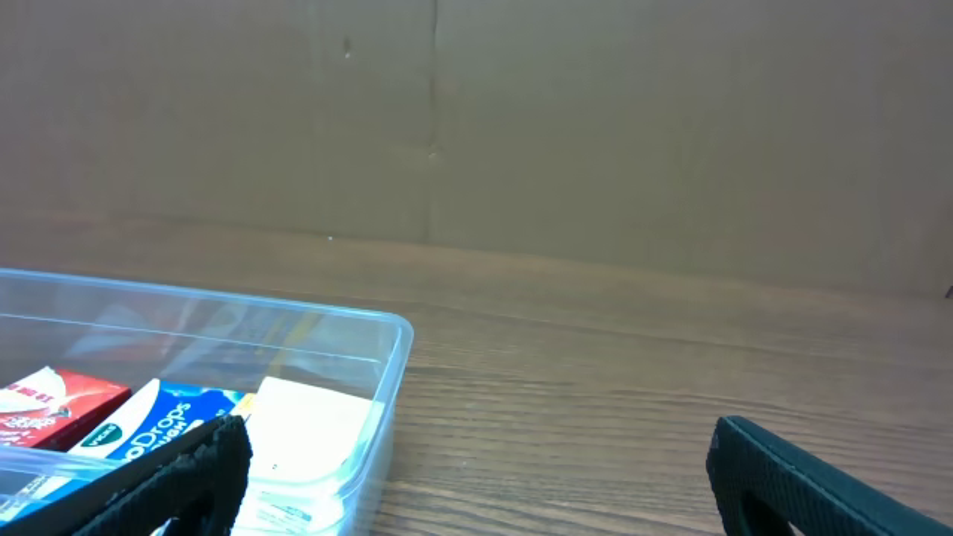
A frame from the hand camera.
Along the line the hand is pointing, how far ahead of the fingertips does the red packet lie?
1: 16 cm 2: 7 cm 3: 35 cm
1

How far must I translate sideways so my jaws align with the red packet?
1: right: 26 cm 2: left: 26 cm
2

